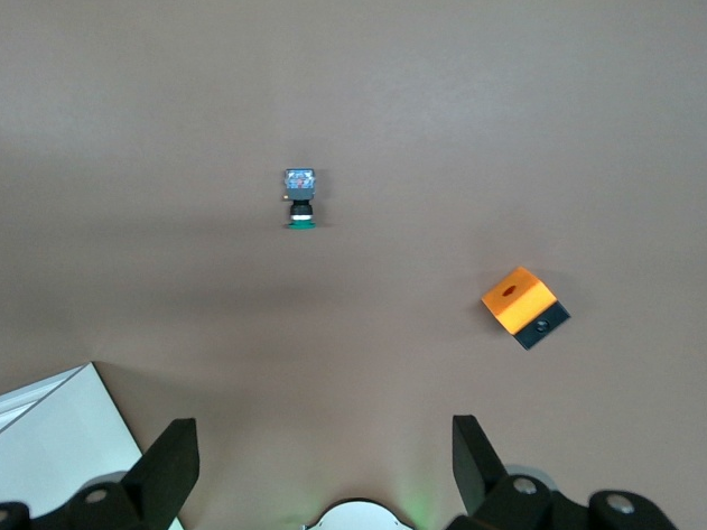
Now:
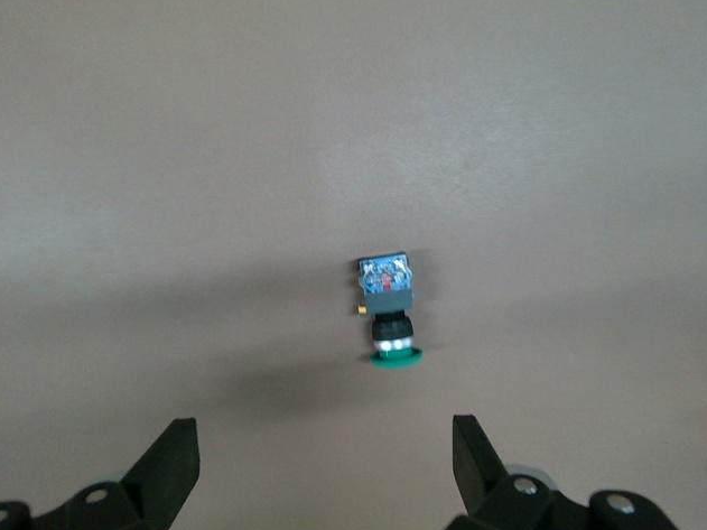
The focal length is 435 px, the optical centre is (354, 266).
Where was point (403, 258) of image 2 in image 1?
[311, 172]
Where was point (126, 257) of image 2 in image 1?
[158, 149]
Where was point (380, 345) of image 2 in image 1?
[293, 218]
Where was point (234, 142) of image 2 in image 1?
[226, 92]
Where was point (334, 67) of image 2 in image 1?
[287, 58]
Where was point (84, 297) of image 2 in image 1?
[131, 169]
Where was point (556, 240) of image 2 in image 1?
[397, 175]
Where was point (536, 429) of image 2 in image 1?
[374, 278]
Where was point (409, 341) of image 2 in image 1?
[309, 217]
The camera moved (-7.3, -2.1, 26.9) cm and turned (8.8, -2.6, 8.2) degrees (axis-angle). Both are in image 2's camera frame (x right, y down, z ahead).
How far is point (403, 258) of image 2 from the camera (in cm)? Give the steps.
Same point in image 1: (311, 172)
Lens distortion: small
Corrected for the turn = (311, 172) rotated by (-8.8, 2.6, -8.2) degrees = (324, 246)
Shift in x = 324 - 403 = -79 px
Pixels from centre = 324 - 354 = -30 px
Depth = (focal length · move right - pixels from centre · move ahead) / shift = (435 · (-7.3) - (-30) · 26.9) / (-79) = (-3175.5 - (-807)) / (-79) = -2368.5 / (-79) = 30.0 cm
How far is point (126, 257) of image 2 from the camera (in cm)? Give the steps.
Same point in image 1: (158, 149)
Lens distortion: small
Corrected for the turn = (158, 149) rotated by (-8.8, 2.6, -8.2) degrees = (176, 246)
Shift in x = 176 - 126 = 50 px
Pixels from centre = 176 - 354 = -178 px
Depth = (focal length · move right - pixels from centre · move ahead) / shift = (435 · (-7.3) - (-178) · 26.9) / 50 = (-3175.5 - (-4788.2)) / 50 = 1612.7 / 50 = 32.3 cm
